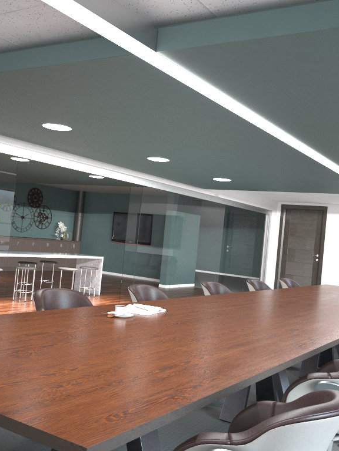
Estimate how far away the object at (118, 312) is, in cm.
291.8
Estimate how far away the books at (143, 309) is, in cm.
319.2
